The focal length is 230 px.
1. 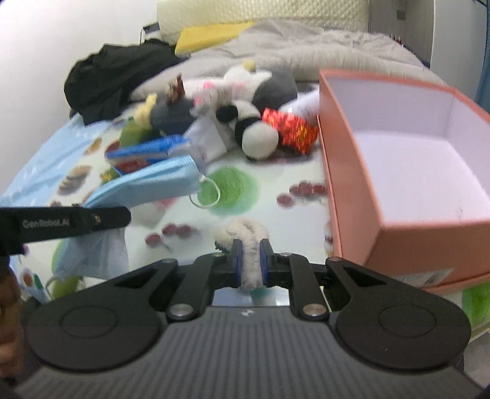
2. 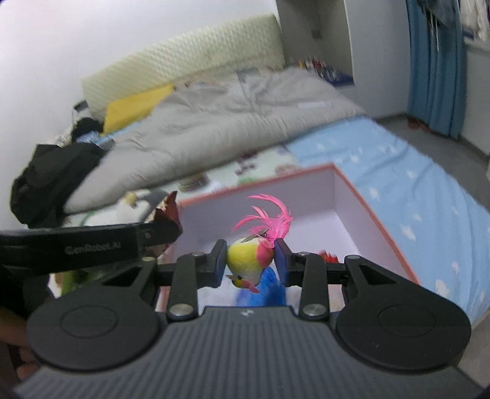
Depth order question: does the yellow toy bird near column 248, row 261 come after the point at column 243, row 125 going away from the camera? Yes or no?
no
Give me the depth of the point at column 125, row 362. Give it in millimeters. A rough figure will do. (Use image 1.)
34 mm
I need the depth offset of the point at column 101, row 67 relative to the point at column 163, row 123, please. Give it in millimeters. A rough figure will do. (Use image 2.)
569 mm
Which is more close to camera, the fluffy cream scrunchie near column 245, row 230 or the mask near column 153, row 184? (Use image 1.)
the fluffy cream scrunchie
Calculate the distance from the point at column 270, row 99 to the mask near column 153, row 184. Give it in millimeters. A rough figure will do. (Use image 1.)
288 mm
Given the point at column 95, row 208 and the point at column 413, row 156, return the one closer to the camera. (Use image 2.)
the point at column 413, row 156
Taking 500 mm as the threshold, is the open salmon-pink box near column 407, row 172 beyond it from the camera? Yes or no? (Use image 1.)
no
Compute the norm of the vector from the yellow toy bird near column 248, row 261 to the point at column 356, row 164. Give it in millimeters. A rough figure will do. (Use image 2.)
554 mm
